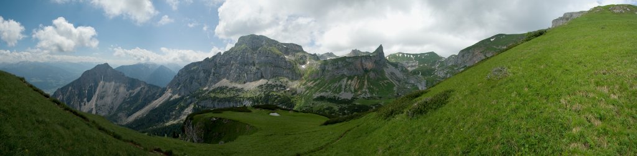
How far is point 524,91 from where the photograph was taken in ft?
78.0

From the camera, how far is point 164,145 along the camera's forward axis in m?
36.7

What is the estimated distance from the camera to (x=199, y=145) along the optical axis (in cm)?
4438

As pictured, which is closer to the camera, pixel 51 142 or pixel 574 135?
pixel 574 135

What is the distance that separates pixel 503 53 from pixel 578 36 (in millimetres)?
11260

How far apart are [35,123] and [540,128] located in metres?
36.1

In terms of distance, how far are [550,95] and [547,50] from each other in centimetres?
2144

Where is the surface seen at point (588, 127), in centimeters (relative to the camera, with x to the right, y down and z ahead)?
(1604, 294, 1576)

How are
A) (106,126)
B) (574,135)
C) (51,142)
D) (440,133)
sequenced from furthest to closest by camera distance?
(106,126) > (440,133) > (51,142) > (574,135)

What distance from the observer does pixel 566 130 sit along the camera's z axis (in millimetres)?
16188

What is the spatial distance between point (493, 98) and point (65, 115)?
140 feet

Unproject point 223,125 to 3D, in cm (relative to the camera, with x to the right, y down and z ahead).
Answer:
(-2622, 1315, 7325)

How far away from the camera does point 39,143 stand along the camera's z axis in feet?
57.4

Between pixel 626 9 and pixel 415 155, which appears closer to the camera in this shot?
pixel 415 155

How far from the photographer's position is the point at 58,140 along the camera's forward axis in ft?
62.5

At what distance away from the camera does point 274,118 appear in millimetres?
78938

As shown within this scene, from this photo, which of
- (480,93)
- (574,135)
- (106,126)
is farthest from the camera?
(106,126)

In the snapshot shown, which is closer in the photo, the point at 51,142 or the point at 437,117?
the point at 51,142

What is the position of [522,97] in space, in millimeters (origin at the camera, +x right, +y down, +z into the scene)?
(17604, 1634, 22828)

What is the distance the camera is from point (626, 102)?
695 inches

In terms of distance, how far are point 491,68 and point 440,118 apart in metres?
17.4

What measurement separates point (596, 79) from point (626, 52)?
1192 centimetres

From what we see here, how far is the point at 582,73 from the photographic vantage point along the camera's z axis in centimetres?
2391
